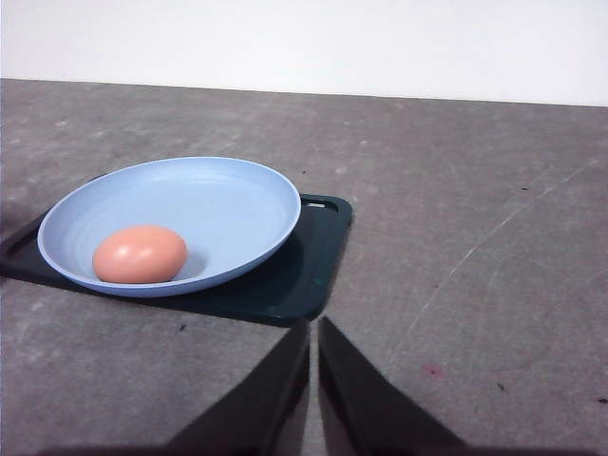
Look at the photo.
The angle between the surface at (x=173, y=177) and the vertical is 56 deg.
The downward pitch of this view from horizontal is 34 deg.
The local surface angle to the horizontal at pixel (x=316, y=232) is 1 deg.
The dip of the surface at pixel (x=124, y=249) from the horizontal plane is 25 deg.
